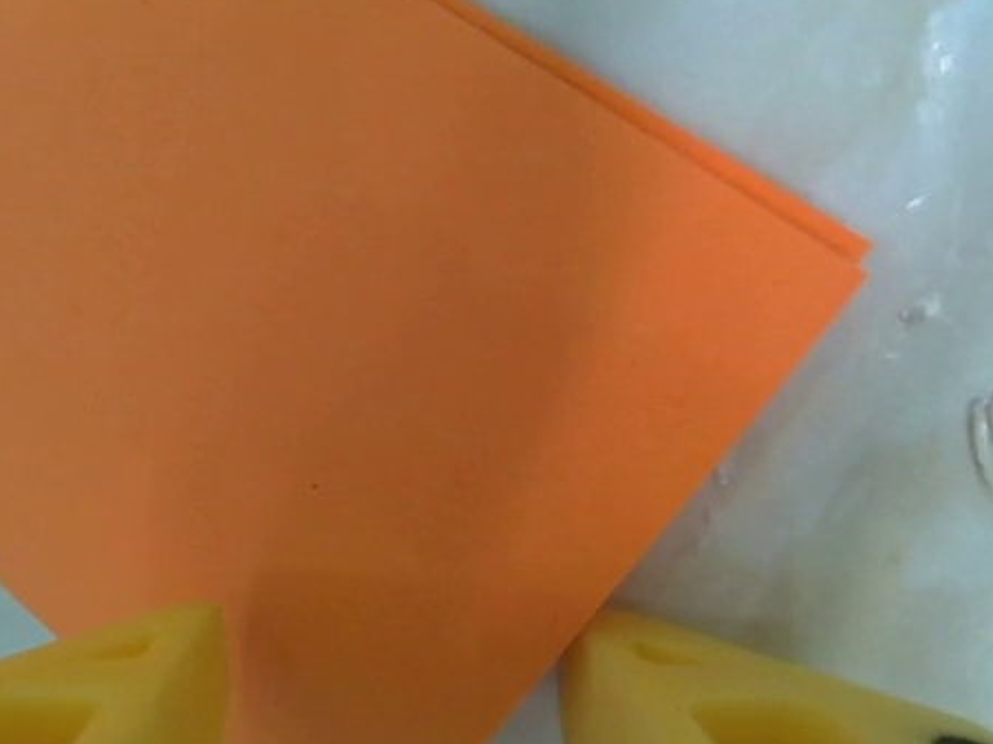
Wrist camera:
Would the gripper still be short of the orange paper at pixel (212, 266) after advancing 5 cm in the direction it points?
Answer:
Nope
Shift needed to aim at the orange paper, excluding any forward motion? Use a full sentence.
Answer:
Aiming the tool tip at the orange paper without moving forward requires 2.1 cm to the left and 3.5 cm up.
